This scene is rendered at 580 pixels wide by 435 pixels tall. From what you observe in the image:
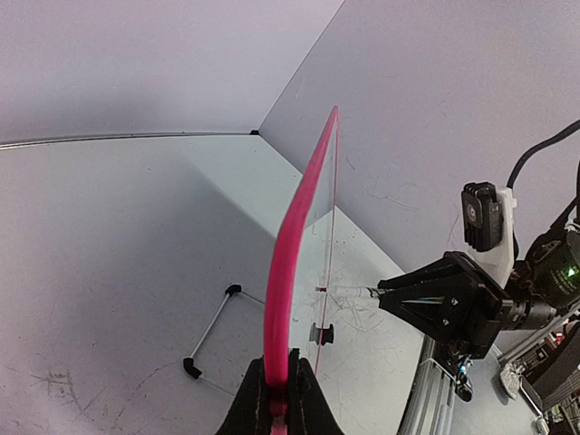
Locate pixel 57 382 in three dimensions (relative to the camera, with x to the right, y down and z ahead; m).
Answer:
(-0.212, 0.161, 0.206)

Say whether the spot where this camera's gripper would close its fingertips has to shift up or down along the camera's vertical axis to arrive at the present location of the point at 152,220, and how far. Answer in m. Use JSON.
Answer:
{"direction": "up", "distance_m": 0.038}

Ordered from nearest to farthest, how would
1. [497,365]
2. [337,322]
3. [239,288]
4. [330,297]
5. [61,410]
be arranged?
[61,410] < [239,288] < [337,322] < [330,297] < [497,365]

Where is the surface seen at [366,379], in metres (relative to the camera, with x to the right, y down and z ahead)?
(0.131, 0.261, 0.421)

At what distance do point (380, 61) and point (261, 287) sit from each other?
66.5 cm

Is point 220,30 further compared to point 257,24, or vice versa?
point 257,24

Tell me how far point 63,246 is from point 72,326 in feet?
0.366

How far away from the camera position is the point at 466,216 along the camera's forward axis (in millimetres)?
237

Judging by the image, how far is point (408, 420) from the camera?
0.384 meters

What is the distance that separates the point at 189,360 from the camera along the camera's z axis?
310 mm

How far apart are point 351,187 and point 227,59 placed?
0.474m

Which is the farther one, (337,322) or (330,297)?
(330,297)

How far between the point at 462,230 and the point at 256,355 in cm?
63.0

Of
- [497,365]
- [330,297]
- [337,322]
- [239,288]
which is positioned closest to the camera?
[239,288]

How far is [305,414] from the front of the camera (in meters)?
0.062

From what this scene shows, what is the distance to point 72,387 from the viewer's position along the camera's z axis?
211 millimetres

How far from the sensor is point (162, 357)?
295mm

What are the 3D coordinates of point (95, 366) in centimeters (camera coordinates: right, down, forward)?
(-18.6, 15.4, 24.2)

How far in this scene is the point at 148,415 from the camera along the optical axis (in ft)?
0.774

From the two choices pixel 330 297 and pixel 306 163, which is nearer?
pixel 330 297

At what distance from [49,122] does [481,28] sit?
0.981 m

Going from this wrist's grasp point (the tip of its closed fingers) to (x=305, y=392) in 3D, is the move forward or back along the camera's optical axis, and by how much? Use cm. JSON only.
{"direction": "back", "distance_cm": 2.3}

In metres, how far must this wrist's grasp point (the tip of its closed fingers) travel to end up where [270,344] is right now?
0.030

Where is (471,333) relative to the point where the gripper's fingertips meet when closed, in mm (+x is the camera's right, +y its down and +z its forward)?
(160, 51, 119)

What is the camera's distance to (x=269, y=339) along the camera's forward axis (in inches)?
2.77

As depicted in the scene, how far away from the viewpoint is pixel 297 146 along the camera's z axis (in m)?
0.920

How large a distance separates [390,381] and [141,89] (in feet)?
2.306
